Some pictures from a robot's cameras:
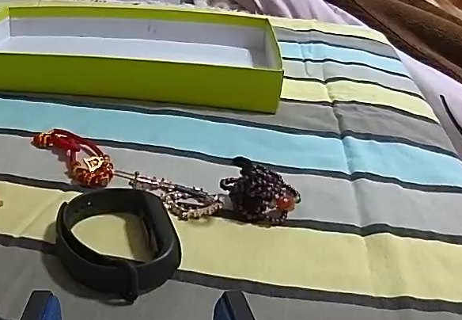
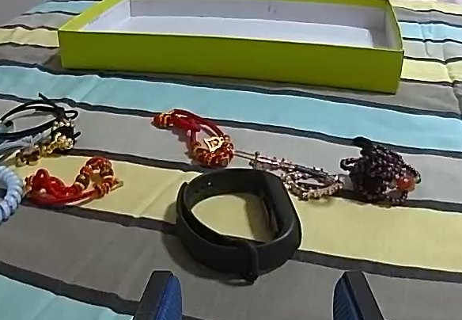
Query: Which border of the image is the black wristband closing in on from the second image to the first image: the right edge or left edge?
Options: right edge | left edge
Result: left edge
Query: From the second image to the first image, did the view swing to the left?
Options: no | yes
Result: no
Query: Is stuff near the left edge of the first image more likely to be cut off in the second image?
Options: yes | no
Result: no
